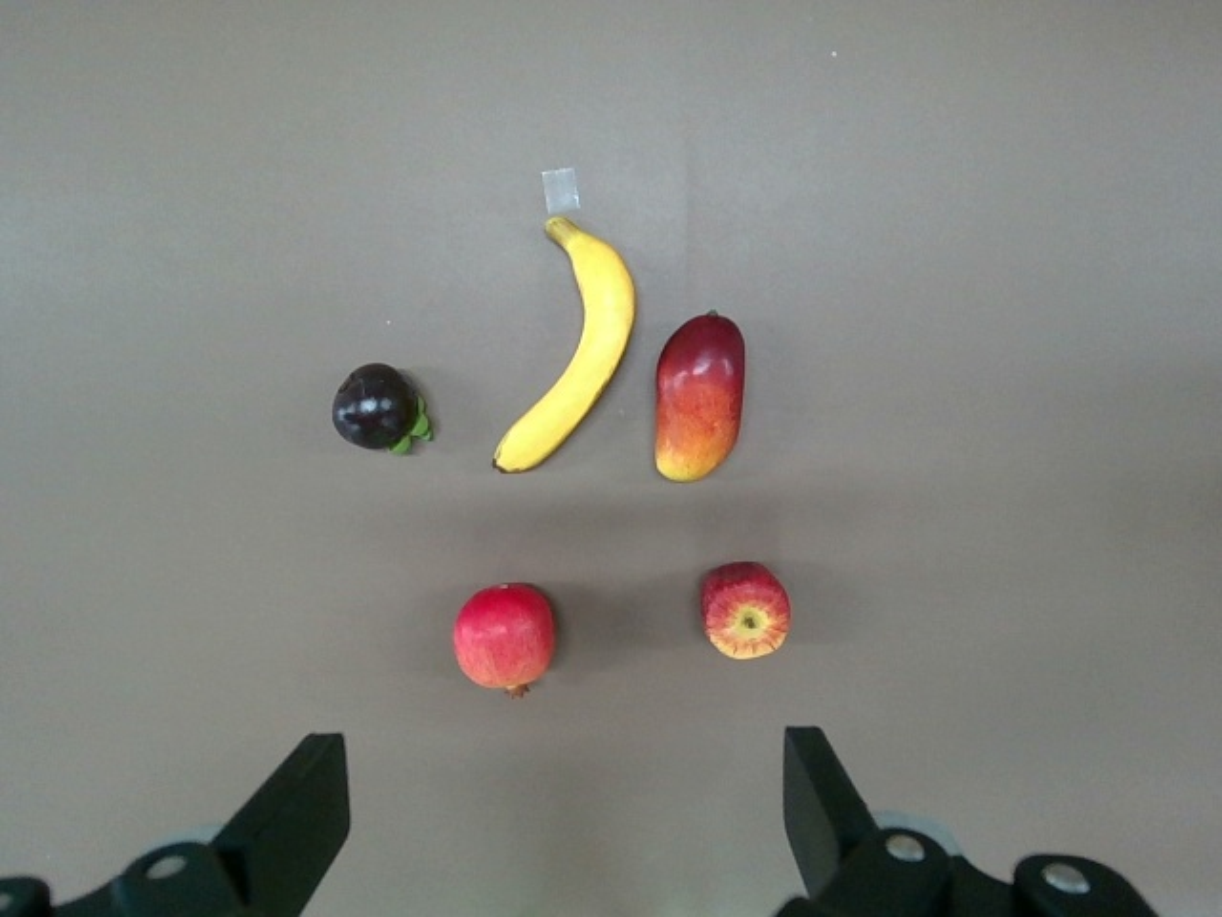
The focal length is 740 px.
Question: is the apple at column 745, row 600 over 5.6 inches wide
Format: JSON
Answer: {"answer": false}

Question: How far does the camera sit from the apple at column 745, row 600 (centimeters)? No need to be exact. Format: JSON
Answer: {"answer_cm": 53}

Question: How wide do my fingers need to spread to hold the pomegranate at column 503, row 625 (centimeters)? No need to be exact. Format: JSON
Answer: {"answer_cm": 7}

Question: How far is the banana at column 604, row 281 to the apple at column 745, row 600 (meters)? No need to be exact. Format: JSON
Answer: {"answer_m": 0.25}

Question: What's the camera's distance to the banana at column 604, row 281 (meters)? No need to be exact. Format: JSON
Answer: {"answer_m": 0.52}

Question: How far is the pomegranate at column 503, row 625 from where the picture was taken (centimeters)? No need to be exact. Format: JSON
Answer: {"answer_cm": 54}

